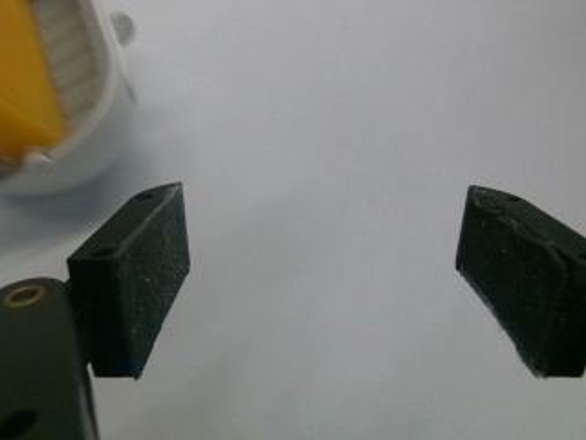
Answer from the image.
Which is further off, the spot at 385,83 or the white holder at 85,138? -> spot at 385,83
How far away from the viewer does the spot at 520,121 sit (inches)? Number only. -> 12
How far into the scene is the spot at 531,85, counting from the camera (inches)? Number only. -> 13
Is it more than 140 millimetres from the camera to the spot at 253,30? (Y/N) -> Y
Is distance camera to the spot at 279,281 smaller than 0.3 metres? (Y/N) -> Y
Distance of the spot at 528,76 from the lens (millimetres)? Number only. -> 332
